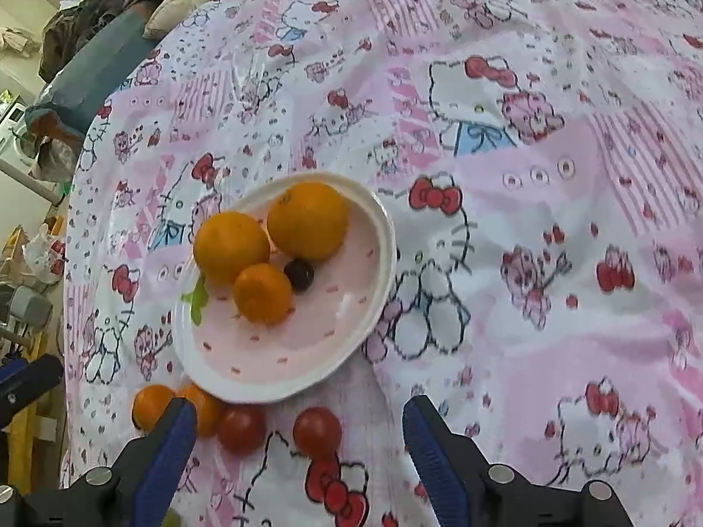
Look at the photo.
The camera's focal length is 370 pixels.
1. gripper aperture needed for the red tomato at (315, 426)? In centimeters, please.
roughly 3.0 cm
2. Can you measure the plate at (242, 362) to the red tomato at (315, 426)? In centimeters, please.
roughly 9.0 cm
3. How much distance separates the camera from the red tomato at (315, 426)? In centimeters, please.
roughly 21.3 cm
